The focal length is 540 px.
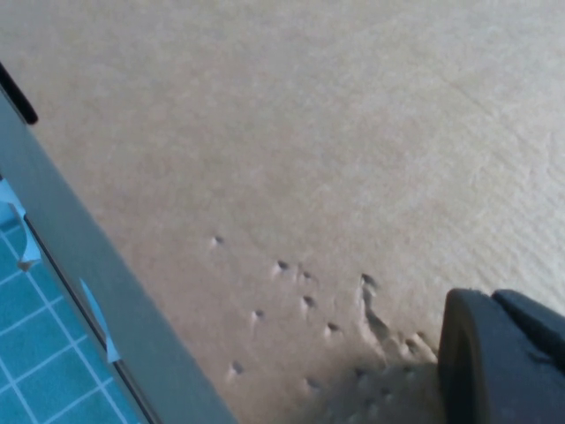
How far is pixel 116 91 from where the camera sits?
0.534 feet

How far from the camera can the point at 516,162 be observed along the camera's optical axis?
16.0cm

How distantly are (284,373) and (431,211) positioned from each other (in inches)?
2.39

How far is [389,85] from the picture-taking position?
174mm

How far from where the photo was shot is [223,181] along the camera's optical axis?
14.6 centimetres

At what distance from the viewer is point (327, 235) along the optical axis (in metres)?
0.14

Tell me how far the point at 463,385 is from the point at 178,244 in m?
0.07

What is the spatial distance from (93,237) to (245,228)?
0.04 metres

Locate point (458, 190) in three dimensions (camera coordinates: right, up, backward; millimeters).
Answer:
(49, 8, -152)

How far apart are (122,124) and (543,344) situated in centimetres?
12.1

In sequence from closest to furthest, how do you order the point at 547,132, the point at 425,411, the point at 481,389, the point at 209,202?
the point at 481,389
the point at 425,411
the point at 209,202
the point at 547,132

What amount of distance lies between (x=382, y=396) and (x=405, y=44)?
122mm

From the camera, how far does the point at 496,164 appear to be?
159 mm

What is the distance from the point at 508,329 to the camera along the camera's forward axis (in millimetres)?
97

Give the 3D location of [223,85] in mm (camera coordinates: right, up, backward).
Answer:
(-19, 41, -168)

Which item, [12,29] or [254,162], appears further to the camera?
[12,29]

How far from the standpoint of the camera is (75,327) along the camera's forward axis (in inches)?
17.26

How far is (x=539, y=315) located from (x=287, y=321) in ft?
0.17

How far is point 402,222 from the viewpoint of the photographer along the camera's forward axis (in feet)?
0.47

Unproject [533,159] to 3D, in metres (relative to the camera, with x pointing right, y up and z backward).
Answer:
(0.075, 0.017, -0.162)

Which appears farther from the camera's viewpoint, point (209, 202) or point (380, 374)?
point (209, 202)

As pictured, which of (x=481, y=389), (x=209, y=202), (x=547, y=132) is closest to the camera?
(x=481, y=389)

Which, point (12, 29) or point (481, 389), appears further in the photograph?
point (12, 29)
